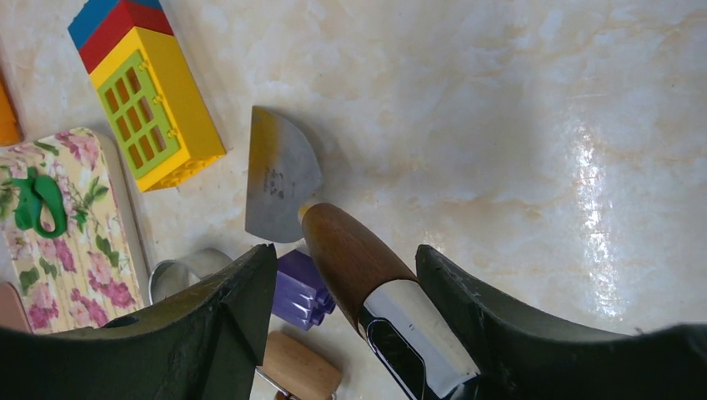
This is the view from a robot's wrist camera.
the surface at [360, 217] vs the surface at [443, 77] nearer:
The surface at [443, 77]
the surface at [208, 77] z-depth:
25.9 centimetres
the surface at [168, 77] distance from viewpoint:
24.5 centimetres
distance camera to the surface at [85, 179]:
34.1 centimetres
camera depth of the surface at [556, 250]:
18.7 centimetres
estimated depth of the surface at [153, 206]:
31.1 centimetres
dist the surface at [360, 217] to the surface at [153, 206]:
19.6 centimetres
